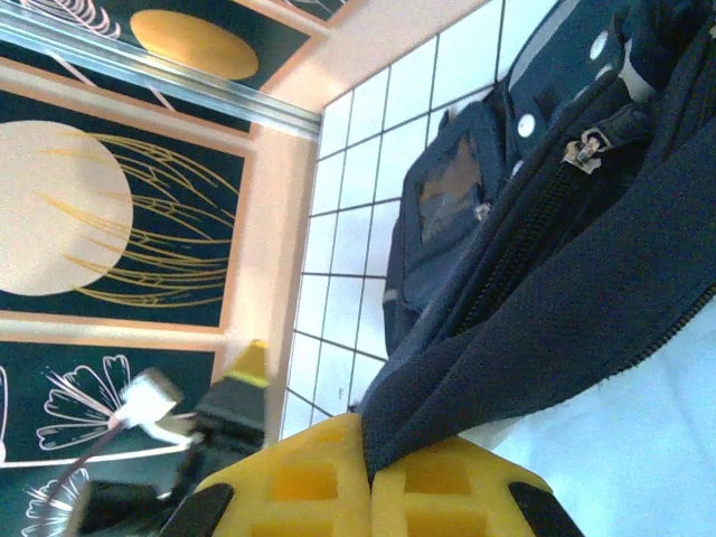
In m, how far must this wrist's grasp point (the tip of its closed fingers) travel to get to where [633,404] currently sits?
0.26

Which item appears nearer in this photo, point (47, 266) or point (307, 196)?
point (47, 266)

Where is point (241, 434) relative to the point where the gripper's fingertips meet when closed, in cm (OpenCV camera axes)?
(-10.1, 10.2, 28.0)

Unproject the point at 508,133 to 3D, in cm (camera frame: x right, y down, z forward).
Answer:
(11.3, -10.4, 32.9)

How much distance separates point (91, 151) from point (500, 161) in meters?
0.62

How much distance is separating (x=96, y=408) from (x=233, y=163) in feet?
1.50

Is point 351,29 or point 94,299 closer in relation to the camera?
point 351,29

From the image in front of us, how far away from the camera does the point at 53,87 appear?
64.2cm

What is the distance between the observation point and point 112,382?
2.278 ft

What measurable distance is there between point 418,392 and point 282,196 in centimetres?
77.9

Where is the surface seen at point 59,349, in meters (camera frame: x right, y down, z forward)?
(-0.448, 0.115, 0.658)

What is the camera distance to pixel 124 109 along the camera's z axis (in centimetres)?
69.0

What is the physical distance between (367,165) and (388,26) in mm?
177

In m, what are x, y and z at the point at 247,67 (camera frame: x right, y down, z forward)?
(-0.170, -0.318, 0.680)

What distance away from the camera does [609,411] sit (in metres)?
0.29

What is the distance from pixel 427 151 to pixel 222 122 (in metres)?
0.48

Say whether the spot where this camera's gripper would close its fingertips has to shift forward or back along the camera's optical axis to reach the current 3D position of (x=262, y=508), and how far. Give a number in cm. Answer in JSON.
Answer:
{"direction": "back", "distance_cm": 3.5}

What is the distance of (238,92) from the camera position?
0.75 m

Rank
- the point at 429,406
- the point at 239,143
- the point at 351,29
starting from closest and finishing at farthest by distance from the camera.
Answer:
the point at 429,406 → the point at 351,29 → the point at 239,143

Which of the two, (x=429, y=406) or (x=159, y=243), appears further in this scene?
(x=159, y=243)

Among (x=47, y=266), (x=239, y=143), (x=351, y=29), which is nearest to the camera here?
(x=351, y=29)

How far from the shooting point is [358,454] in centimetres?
7.1

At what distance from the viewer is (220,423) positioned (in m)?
0.37

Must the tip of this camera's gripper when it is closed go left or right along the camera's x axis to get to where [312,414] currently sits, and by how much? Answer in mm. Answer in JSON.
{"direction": "left", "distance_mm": 70}

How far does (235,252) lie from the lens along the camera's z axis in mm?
788

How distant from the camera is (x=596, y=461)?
28.7 centimetres

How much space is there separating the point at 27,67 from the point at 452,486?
0.81 m
